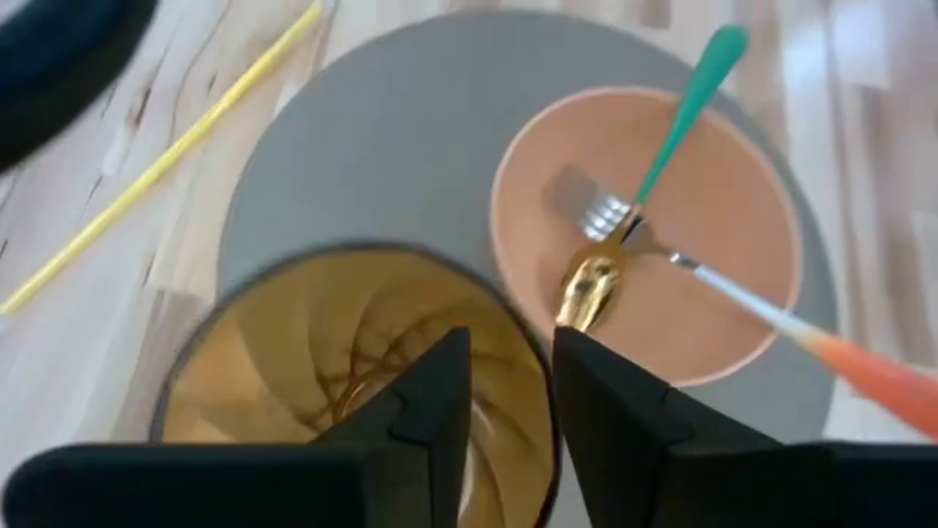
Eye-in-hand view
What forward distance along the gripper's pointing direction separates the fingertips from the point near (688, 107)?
approximately 162 millimetres

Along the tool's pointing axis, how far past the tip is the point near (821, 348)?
approximately 80 millimetres

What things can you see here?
A pink bowl, a fork, a green-handled gold spoon, an amber round container, a grey round mat, a thin yellow stick, a dark object in the corner and black gripper jaws.

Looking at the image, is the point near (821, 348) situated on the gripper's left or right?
right

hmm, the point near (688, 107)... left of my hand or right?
right

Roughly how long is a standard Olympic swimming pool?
50 metres

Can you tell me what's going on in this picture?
A gripper is held over a wooden surface where a pink bowl holding a fork and a gold spoon sits on a grey round mat, beside a dark-rimmed amber container.

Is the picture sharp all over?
No, it's rather soft, and parts near the edges are blurry.

